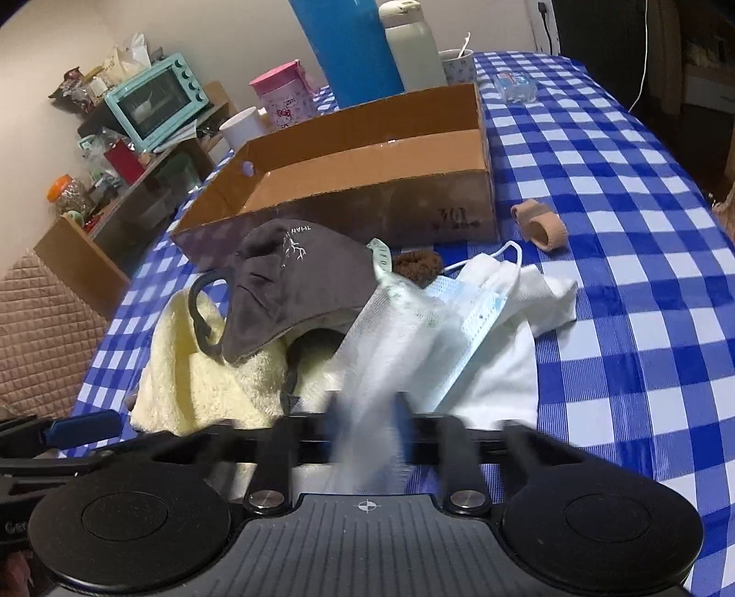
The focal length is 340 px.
**Estimate the camera's range to the spot at (589, 345). A rough figure will do.**
about 18 cm

**Estimate the camera's range to the spot at (172, 411). A rough figure will do.**
about 20 cm

**Estimate the camera's range to the spot at (253, 399). A rough figure will do.**
about 18 cm

**Estimate the camera's range to the spot at (227, 302). A rough figure will do.**
about 33 cm

**Estimate the camera's range to the spot at (244, 82). A rough figure will do.**
about 109 cm

